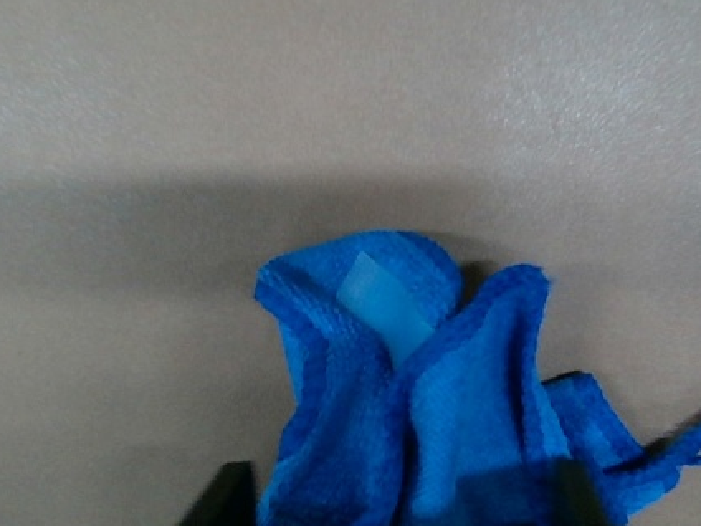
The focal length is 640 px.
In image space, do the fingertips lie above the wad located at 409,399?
No.
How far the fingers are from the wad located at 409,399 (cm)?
4.5 cm.
